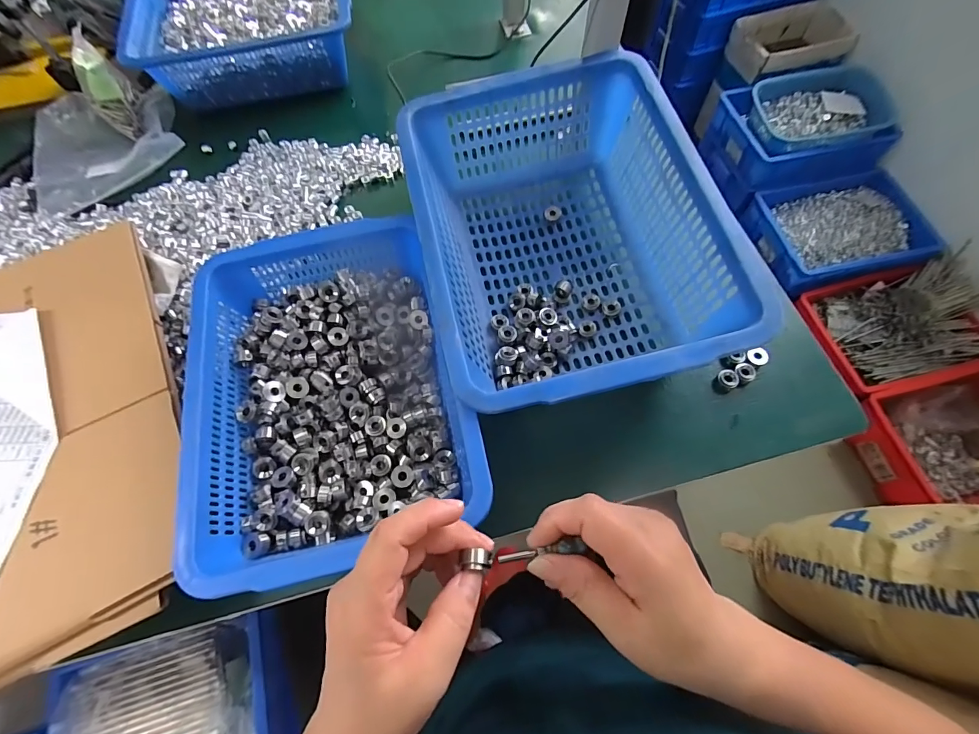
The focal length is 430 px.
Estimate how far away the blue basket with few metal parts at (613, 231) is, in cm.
44.7
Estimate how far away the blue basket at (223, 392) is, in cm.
39.8
